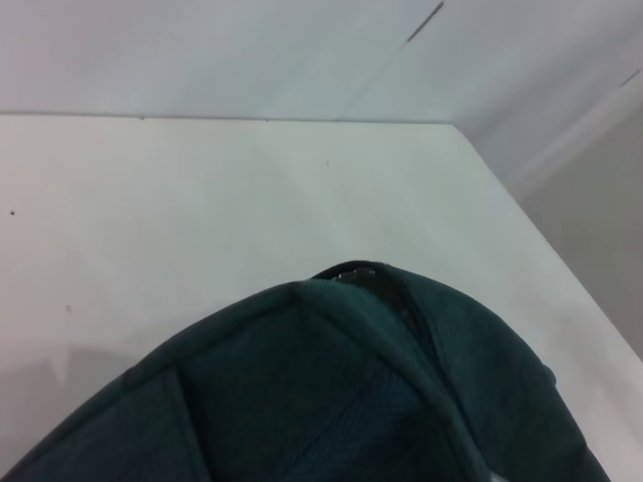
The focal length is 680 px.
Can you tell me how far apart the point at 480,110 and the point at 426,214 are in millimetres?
253

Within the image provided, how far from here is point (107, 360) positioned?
345mm

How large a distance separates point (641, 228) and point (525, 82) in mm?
737

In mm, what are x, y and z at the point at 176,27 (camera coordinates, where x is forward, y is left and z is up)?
(404, 85, 125)

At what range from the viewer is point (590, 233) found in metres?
1.498

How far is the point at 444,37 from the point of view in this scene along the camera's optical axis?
61.1 cm

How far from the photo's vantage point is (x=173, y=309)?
0.393 meters

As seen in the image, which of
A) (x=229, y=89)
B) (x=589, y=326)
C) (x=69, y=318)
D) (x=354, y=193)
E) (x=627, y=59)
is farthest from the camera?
(x=627, y=59)

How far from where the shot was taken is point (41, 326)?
1.093 ft

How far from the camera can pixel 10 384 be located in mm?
307

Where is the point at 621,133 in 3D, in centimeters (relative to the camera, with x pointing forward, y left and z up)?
(141.9, -61.3, 22.1)

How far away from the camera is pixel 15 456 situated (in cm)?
28.9

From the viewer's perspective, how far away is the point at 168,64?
0.434m

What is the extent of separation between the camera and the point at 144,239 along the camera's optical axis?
41.0 centimetres

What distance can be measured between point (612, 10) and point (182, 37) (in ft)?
1.870

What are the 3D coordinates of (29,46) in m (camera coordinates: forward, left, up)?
(0.358, 0.151, 0.101)

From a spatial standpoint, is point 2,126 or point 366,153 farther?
point 366,153

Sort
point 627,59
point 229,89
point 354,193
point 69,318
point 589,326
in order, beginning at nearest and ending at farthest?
point 69,318
point 229,89
point 354,193
point 589,326
point 627,59

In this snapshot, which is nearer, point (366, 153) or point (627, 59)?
point (366, 153)

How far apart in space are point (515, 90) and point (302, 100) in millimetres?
392

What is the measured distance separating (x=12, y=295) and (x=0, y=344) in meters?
0.028

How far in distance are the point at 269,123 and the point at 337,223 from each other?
0.104 m

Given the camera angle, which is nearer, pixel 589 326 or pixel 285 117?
pixel 285 117
